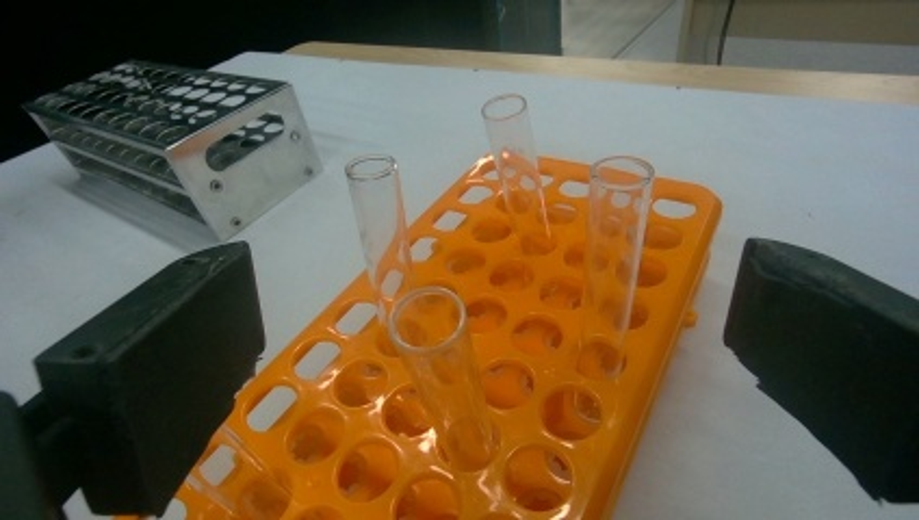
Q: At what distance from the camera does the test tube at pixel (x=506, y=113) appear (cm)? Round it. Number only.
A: 16
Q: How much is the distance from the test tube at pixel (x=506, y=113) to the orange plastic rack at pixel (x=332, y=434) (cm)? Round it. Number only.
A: 12
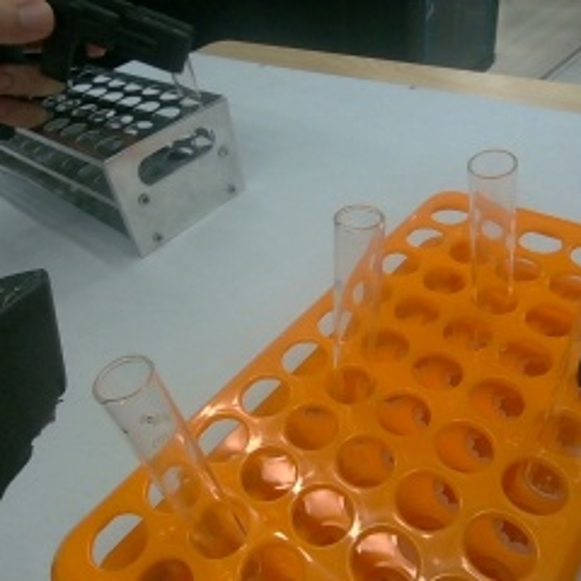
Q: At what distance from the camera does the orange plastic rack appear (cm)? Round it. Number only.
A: 17
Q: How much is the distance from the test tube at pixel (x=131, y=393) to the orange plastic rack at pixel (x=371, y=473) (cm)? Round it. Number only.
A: 9
